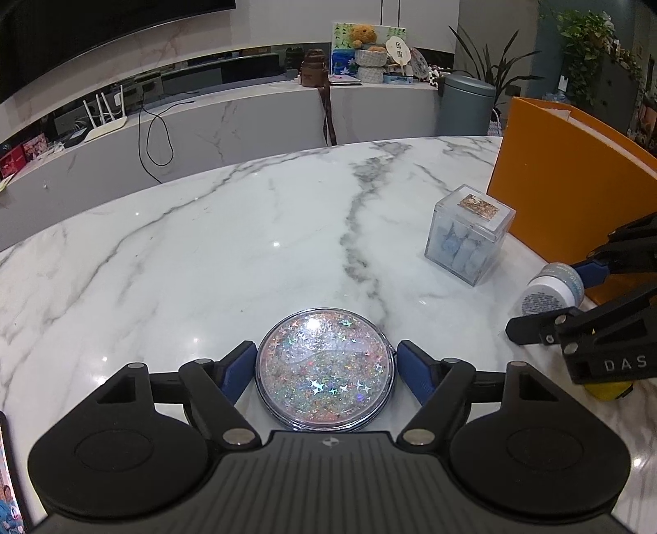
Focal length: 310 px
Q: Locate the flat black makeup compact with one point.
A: Not in the image.
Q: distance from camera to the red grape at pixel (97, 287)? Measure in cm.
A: Not in frame.
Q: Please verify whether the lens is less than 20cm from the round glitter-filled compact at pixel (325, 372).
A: Yes.
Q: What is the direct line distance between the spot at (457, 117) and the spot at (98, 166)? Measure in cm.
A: About 152.9cm.
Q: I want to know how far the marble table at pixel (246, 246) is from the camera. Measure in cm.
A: About 22.8cm.
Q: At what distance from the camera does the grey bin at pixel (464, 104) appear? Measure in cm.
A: About 107.6cm.
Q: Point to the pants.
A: Pants not visible.
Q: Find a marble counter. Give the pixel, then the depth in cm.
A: (246, 119), 105.2cm
